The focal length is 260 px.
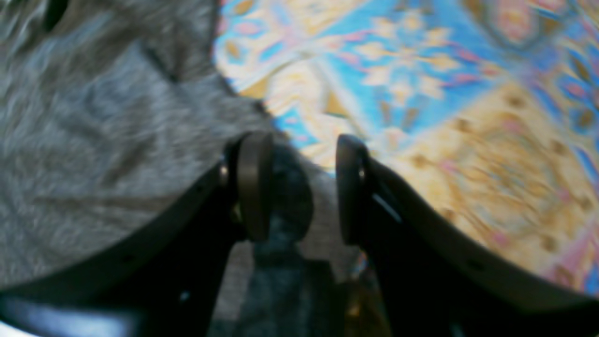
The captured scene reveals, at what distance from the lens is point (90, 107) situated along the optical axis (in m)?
0.157

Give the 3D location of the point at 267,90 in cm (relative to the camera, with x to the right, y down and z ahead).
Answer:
(-2.0, -5.0, 16.0)

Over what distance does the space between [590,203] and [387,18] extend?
158 mm

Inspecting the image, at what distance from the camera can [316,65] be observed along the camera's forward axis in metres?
0.161

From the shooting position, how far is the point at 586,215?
5.43 inches

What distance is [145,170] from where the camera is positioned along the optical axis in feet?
0.482

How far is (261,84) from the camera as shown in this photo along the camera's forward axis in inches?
6.35

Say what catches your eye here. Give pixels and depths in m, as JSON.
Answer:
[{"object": "table", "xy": [444, 116], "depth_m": 0.151}]

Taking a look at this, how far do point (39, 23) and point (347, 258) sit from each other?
0.836 feet

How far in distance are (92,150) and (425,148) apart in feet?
0.644

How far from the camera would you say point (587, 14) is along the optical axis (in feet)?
0.515

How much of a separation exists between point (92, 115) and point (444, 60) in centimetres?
21.9

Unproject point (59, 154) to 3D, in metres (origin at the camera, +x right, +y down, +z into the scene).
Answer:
(-0.144, -0.009, 0.152)

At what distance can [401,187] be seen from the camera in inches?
3.18

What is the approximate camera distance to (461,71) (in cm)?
15.5
